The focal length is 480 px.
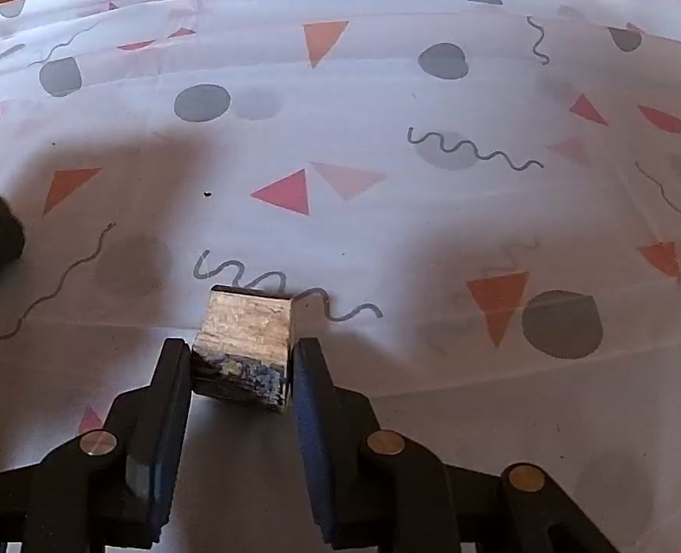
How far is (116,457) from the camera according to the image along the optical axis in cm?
7.2

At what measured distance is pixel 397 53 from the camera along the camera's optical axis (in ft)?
0.830

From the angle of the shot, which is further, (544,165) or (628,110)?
(628,110)

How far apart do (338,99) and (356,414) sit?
0.187 meters

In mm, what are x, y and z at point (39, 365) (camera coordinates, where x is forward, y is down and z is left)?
(135, 33, 98)

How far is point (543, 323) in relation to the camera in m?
0.153

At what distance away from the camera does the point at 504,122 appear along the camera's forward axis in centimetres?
23.0

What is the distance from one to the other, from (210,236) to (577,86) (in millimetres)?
236

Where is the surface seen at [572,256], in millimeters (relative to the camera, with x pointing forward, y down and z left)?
(173, -5, -93)

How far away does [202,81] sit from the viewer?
24.6 centimetres

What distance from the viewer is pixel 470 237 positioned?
0.180 metres

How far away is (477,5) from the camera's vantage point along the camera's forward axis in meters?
0.316

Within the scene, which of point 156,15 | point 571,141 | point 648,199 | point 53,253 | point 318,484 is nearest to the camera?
point 318,484

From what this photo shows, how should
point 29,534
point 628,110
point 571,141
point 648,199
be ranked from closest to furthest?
point 29,534 < point 648,199 < point 571,141 < point 628,110

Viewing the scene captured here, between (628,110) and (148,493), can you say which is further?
(628,110)

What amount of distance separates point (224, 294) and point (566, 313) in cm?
11.7

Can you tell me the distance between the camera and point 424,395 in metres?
0.138

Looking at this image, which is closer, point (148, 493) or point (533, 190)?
point (148, 493)

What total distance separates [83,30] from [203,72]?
14.6cm

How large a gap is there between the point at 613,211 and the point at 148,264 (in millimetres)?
200

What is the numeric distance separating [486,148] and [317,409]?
16.9 cm

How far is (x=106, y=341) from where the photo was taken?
0.145 metres

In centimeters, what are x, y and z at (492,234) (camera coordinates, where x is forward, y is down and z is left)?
(18.1, -1.5, -6.1)
